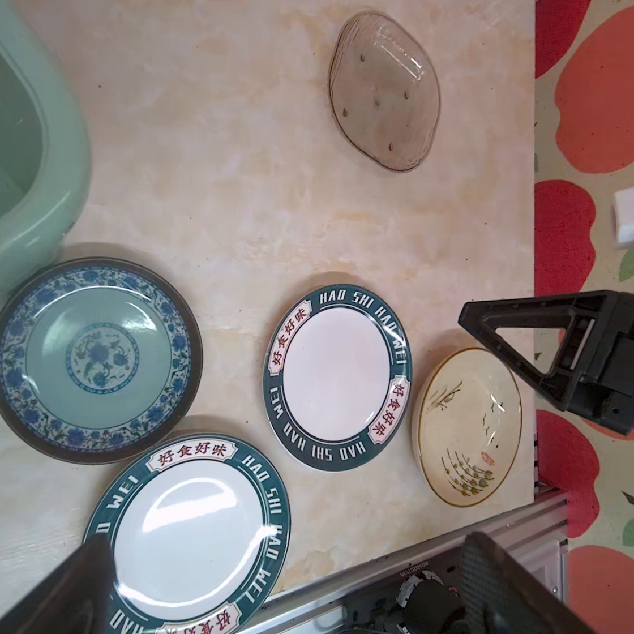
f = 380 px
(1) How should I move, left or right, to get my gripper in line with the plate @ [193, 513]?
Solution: Left.
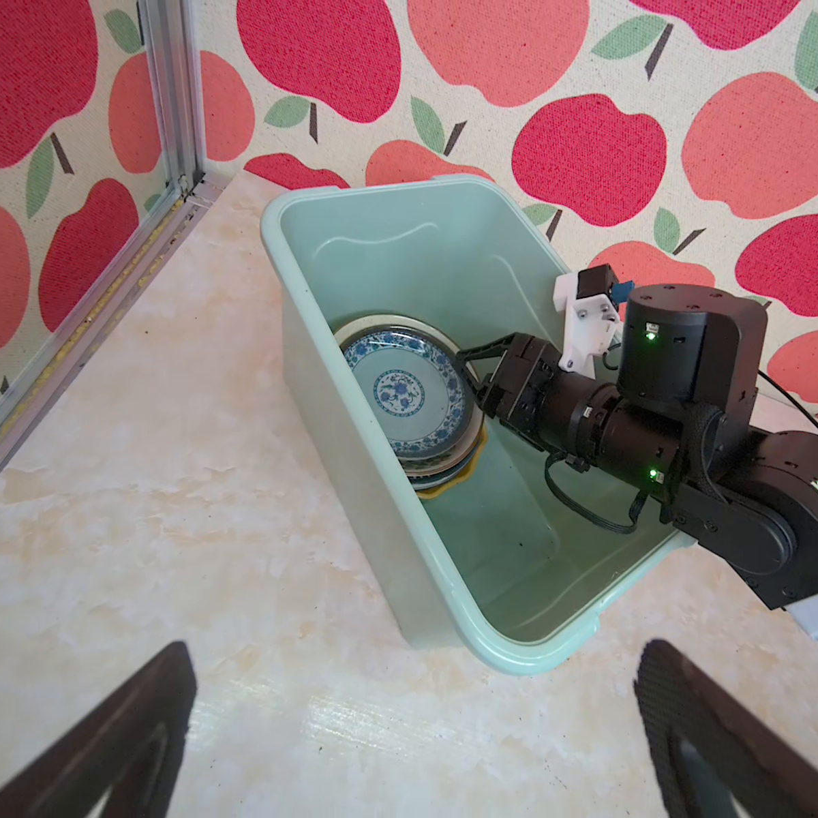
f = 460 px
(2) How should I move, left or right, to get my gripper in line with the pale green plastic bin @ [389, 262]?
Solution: Left.
